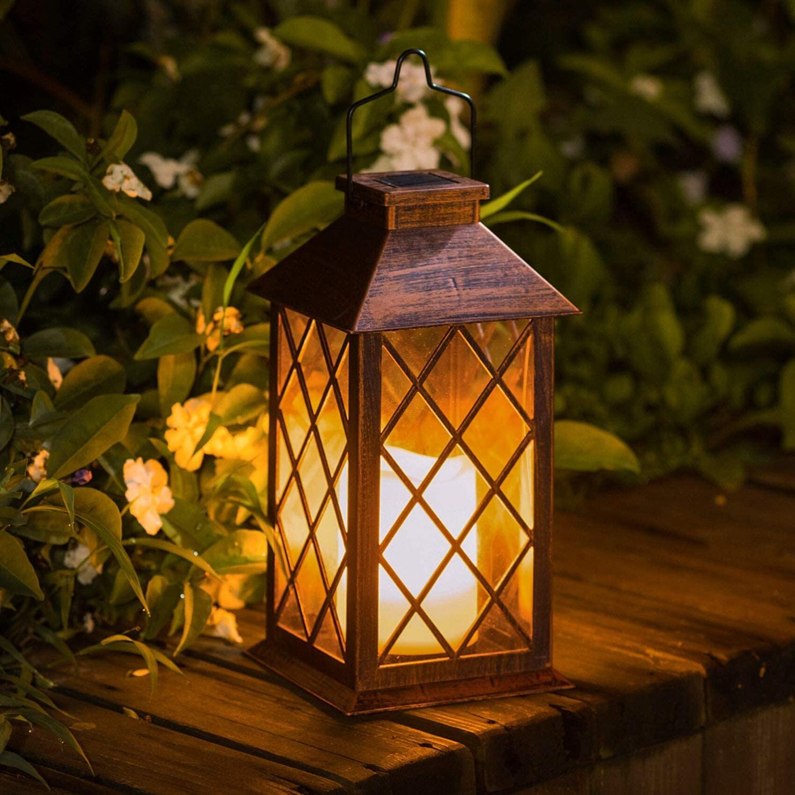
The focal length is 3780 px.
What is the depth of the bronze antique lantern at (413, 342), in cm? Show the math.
Endpoints: (413, 49), (413, 705)
Physical span: about 32.4 cm
Apparent span = 705 - 49 = 656 px
Distance = focal length * physical span / apparent span = 3780 * 32.4 / 656 = 186.7 cm
